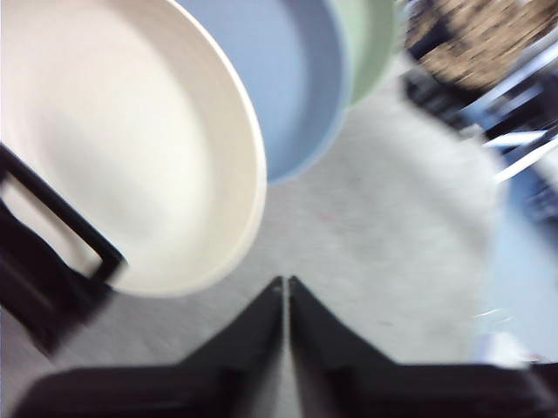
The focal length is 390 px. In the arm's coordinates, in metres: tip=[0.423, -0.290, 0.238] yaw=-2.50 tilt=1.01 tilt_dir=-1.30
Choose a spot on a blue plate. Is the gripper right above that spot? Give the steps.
Blue plate: at (285, 47)
Where the gripper would land: (142, 381)
Error right in the picture ≈ 0.040 m
Error up in the picture ≈ 0.234 m
Picture right, in the arm's axes = (cos(yaw), sin(yaw)) = (cos(-2.50), sin(-2.50)) = (-0.801, -0.598)
Picture up, in the arm's axes = (-sin(yaw), cos(yaw)) = (0.598, -0.801)
Move = error right × picture right + error up × picture up = 0.040 × (-0.801, -0.598) + 0.234 × (0.598, -0.801) = (0.108, -0.211) m
Goal = tip + move = (0.423, -0.290) + (0.108, -0.211) = (0.531, -0.501) m
Distance to move = √(0.108² + (-0.211)²) = 0.237 m
Lined up (within 0.02 m)? 0.237 ≥ 0.02, so no
